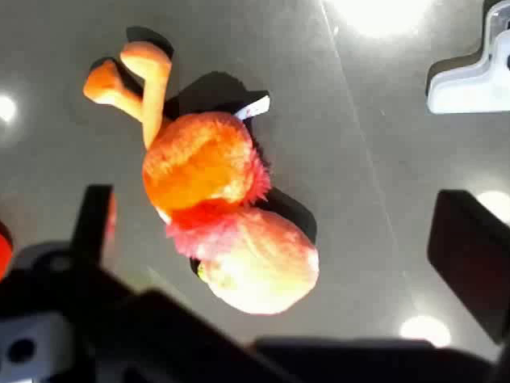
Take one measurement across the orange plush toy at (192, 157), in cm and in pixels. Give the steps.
Actual size ≈ 21.7 cm
Edges: (126, 45), (283, 310)
Apparent size = √((283 - 126)² + (310 - 45)²) = 308 px
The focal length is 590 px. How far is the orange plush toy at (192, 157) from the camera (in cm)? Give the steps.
Depth = focal length × actual size / apparent size = 590 × 21.7 / 308 = 41.6 cm
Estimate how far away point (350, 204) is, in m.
0.448
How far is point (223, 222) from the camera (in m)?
0.400
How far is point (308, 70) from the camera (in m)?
0.402
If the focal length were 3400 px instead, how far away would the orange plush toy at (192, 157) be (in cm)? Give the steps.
Depth = focal length × actual size / apparent size = 3400 × 21.7 / 308 = 239.5 cm
